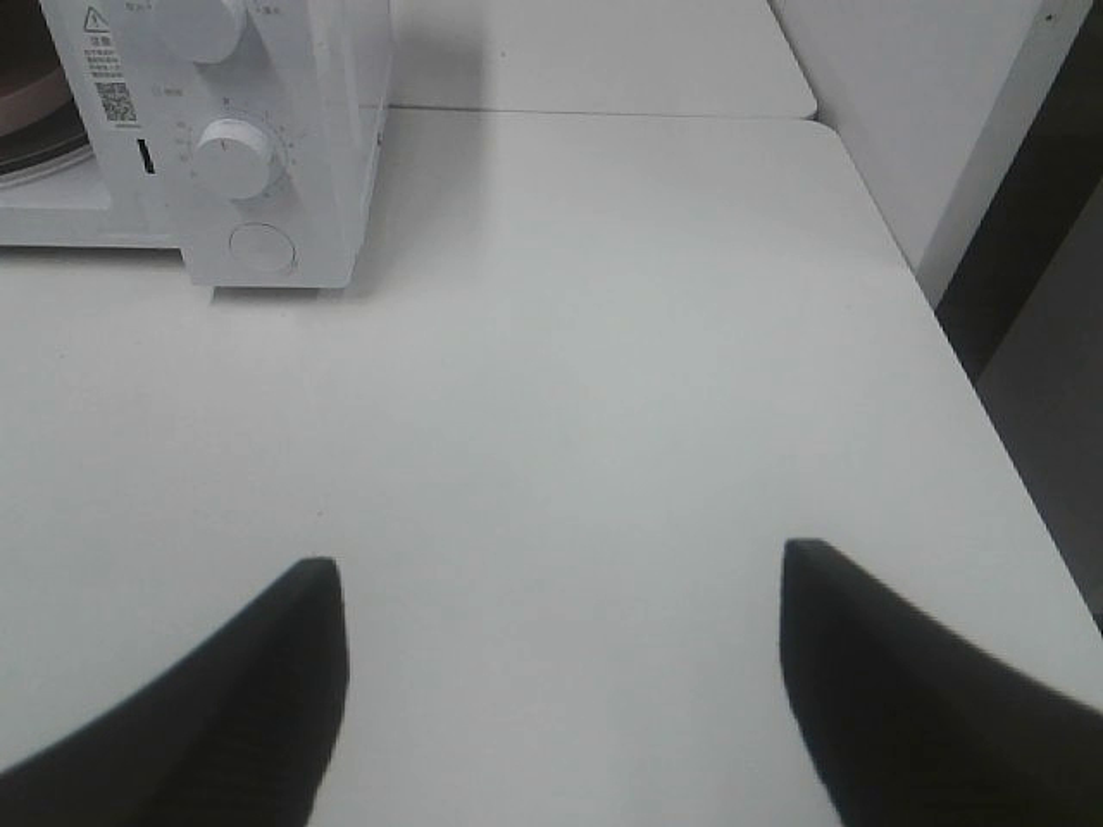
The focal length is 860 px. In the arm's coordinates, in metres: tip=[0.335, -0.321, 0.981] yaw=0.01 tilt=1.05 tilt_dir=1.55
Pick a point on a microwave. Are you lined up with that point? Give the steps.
Microwave: pixel (312, 104)
Spot straight below the gripper: below the image
Offset right in the image: about -0.105 m
Offset up in the image: about 0.324 m
Image right, in the arm's axes = (cos(yaw), sin(yaw)) = (cos(0.01), sin(0.01)) = (1.000, 0.010)
Image up, in the arm's axes = (-sin(yaw), cos(yaw)) = (-0.010, 1.000)
Move = offset right * image right + offset up * image up = -0.105 * (1.000, 0.010) + 0.324 * (-0.010, 1.000) = (-0.108, 0.323) m
New position = tip + move = (0.335, -0.321) + (-0.108, 0.323) = (0.227, 0.002) m
Length of the move = sqrt((-0.108)^2 + 0.323^2) = 0.341 m
Lined up (within 0.02 m)? 0.341 >= 0.02, so no
